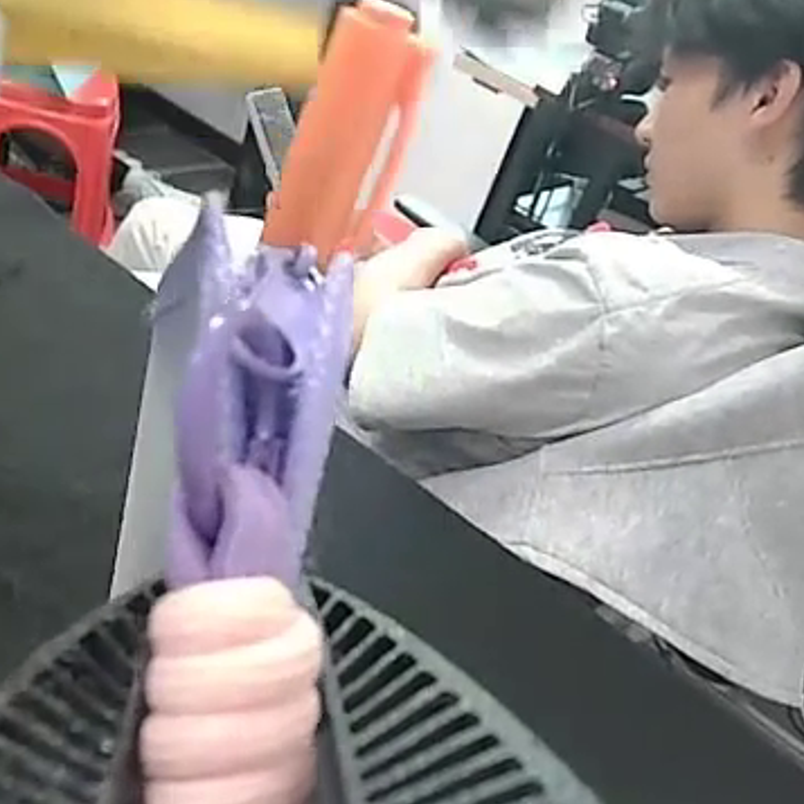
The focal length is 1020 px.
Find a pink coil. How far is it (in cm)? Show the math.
Position in the image: (235, 667)
Edges: (145, 769), (314, 776)
Span in the image = √((314 - 145)² + (776 - 769)²) = 169 px
True span ≈ 1.7 cm
Distance = focal length × true span / span in the image = 1020 × 1.7 / 169 = 10.3 cm
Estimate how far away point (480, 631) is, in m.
0.563
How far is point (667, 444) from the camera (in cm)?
68.3
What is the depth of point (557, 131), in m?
1.218
